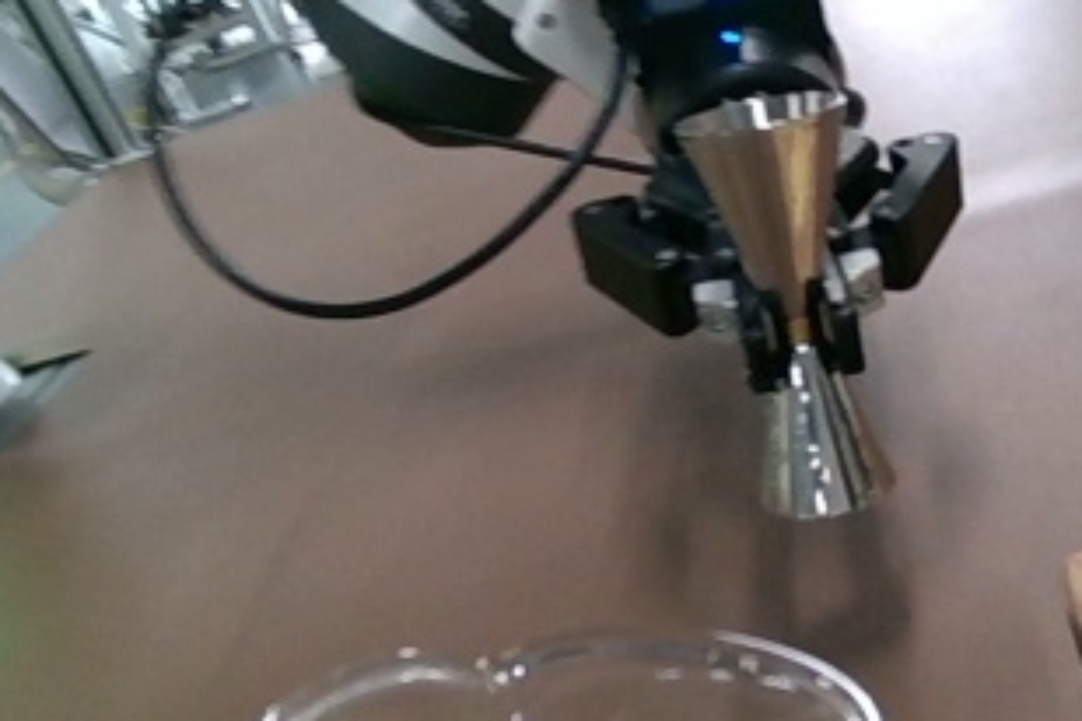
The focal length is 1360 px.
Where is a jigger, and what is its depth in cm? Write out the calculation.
Location: (761, 152)
Edges: (757, 95), (812, 515)
Apparent span = √((812 − 757)² + (515 − 95)²) = 424 px
True span ≈ 11.4 cm
Depth = focal length × true span / apparent span = 1360 × 11.4 / 424 = 36.6 cm
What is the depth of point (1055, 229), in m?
0.61
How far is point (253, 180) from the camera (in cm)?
120.2
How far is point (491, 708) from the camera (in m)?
0.16
